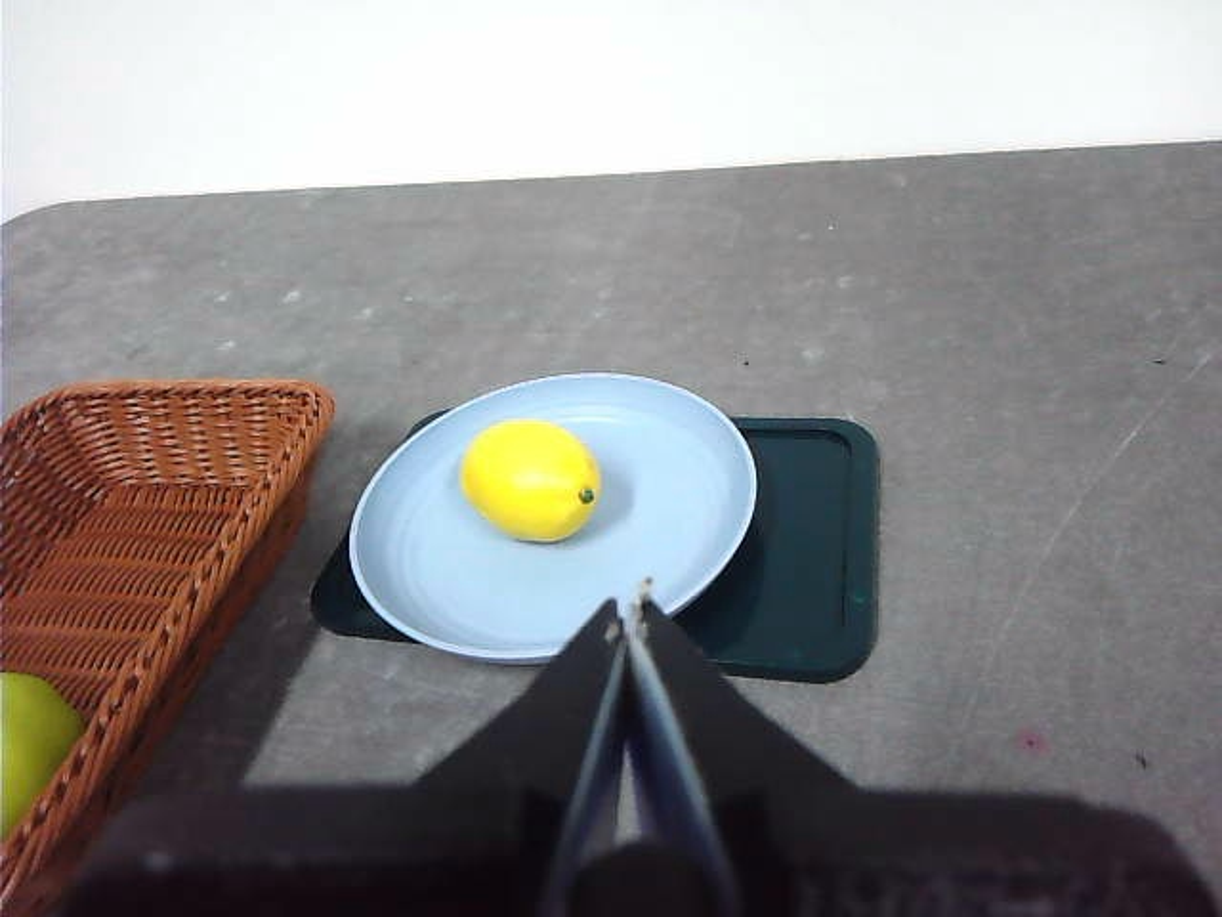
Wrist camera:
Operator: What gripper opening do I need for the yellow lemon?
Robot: My estimate is 6.5 centimetres.
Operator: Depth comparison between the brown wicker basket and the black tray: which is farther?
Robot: That's the brown wicker basket.
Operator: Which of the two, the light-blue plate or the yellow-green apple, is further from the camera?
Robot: The light-blue plate is the more distant one.
